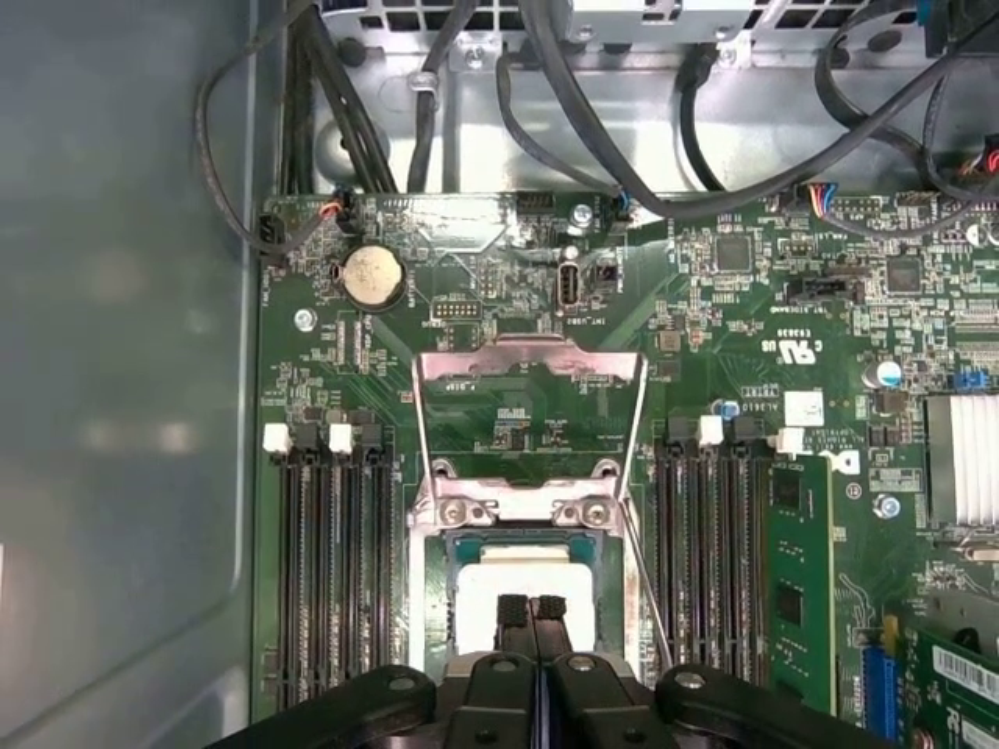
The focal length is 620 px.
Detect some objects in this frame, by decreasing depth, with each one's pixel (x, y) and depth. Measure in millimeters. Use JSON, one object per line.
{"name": "black cable", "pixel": [328, 64], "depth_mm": 223}
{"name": "black cable", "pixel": [693, 72], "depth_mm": 223}
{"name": "black cable", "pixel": [320, 50], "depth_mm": 222}
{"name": "black cable", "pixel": [437, 49], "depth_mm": 222}
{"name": "black RAM slot", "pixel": [350, 537], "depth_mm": 204}
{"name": "black RAM slot", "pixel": [696, 496], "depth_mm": 203}
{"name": "black RAM slot", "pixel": [678, 542], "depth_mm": 203}
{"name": "blue connector", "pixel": [965, 379], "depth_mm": 202}
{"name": "black cable", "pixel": [935, 103], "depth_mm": 202}
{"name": "black RAM slot", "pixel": [729, 562], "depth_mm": 201}
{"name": "black cable", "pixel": [832, 99], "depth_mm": 201}
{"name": "black RAM slot", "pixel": [291, 582], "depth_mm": 200}
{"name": "black RAM slot", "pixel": [323, 598], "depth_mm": 200}
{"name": "black RAM slot", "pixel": [381, 462], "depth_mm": 199}
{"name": "metal CPU socket bracket", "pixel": [444, 501], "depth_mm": 197}
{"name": "blue connector", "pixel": [878, 668], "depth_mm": 194}
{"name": "green expansion card", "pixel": [737, 440], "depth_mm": 190}
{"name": "black cable", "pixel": [584, 120], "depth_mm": 162}

